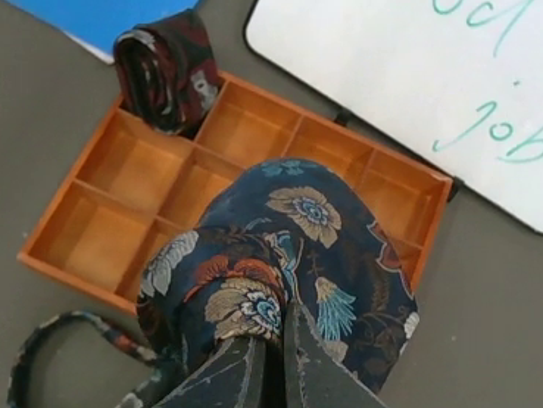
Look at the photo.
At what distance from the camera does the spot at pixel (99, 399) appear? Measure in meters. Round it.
0.52 meters
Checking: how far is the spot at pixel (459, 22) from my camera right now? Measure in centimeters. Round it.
57 centimeters
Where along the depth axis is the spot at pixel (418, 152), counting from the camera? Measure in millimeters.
640 millimeters
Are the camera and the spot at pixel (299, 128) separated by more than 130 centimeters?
no
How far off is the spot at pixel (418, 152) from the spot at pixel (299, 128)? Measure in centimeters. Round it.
14 centimeters
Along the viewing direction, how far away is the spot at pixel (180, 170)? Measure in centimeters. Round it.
57 centimeters
